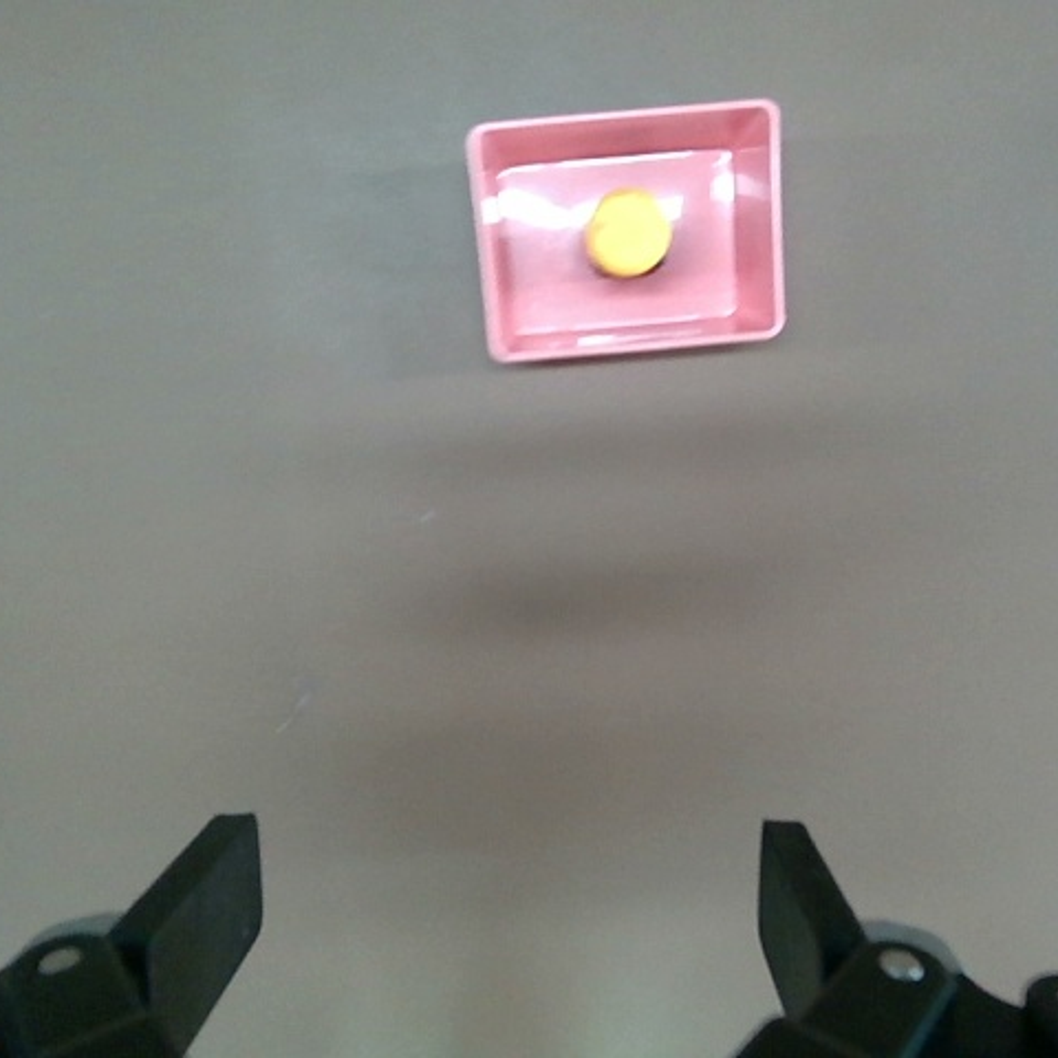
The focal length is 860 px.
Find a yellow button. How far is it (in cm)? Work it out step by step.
Position in the image: (629, 230)
Endpoints: (587, 253), (664, 214)
Size in the image = sqrt((664 - 587)^2 + (253 - 214)^2) = 86 px
Real size ≈ 3.9 cm
Depth = focal length * real size / size in the image = 860 * 3.9 / 86 = 39.0 cm
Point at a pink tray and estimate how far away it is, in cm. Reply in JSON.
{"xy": [708, 159], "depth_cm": 46.0}
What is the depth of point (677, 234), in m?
0.471
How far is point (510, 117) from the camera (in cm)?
45.6
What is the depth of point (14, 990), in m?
0.101
